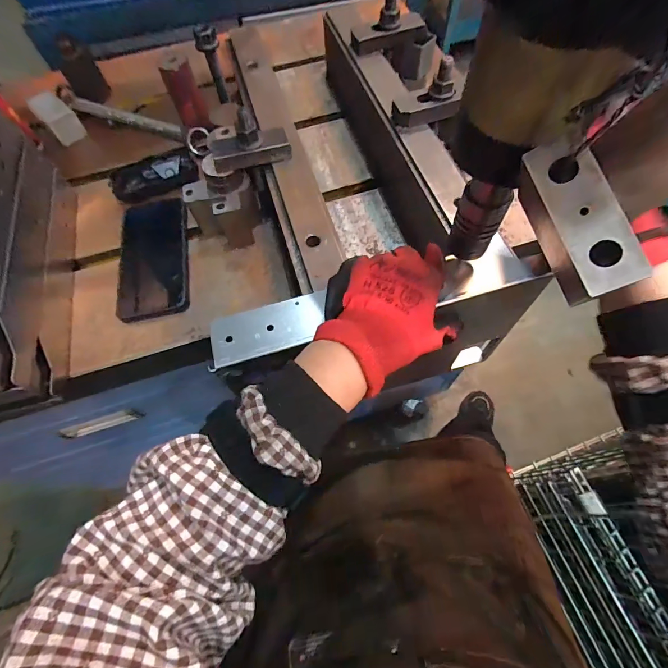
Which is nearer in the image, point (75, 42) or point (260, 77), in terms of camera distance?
point (260, 77)

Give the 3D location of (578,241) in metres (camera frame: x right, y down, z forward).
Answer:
(0.103, -0.039, 0.152)

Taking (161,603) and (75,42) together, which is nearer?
(161,603)

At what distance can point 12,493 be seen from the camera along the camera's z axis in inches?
46.56

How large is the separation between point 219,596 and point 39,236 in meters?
0.414

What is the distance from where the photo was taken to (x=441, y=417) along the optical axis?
113.1 centimetres

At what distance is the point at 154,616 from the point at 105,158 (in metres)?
0.659

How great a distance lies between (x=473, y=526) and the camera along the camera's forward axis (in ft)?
1.559

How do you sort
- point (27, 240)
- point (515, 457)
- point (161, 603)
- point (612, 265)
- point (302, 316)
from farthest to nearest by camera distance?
point (515, 457) > point (27, 240) > point (302, 316) > point (161, 603) > point (612, 265)

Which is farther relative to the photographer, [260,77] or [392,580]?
[260,77]

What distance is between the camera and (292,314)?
313mm

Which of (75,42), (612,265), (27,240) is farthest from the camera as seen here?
(75,42)

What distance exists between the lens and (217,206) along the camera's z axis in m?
0.398

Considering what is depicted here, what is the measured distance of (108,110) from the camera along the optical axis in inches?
21.52

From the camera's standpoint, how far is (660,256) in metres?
0.231

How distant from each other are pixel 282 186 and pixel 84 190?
0.323 metres

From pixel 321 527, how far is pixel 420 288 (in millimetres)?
373

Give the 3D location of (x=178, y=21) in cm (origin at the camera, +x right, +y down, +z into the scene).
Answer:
(-28.4, -57.3, 66.2)

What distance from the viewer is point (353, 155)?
50.1 cm

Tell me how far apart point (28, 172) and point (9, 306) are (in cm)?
18.1

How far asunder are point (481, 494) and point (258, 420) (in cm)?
43.0

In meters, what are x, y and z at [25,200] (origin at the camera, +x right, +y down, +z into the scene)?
(-0.334, -0.144, 0.391)

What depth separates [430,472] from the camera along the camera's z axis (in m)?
0.567
